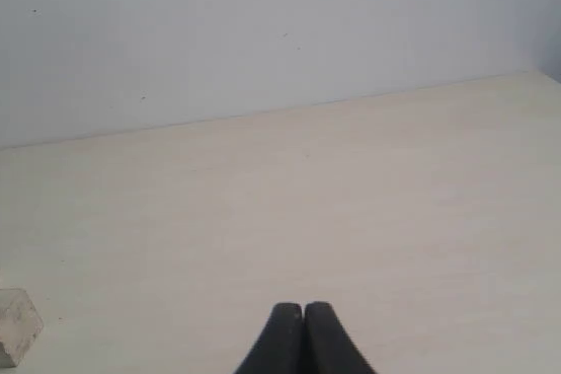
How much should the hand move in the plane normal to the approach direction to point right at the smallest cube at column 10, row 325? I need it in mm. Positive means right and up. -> [-191, -124]
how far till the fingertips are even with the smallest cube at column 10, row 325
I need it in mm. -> 188
